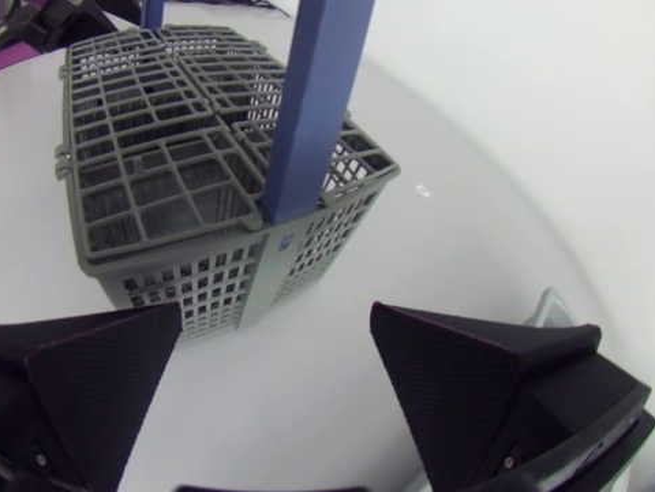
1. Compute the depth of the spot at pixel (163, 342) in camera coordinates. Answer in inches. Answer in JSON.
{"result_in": 4}
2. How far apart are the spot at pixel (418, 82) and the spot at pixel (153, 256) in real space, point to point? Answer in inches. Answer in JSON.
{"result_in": 26}
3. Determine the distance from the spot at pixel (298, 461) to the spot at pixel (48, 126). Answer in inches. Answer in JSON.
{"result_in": 16}
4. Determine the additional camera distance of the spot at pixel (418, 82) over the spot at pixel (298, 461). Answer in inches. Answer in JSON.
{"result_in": 17}
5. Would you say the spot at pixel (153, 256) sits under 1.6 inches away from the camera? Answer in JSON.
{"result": false}
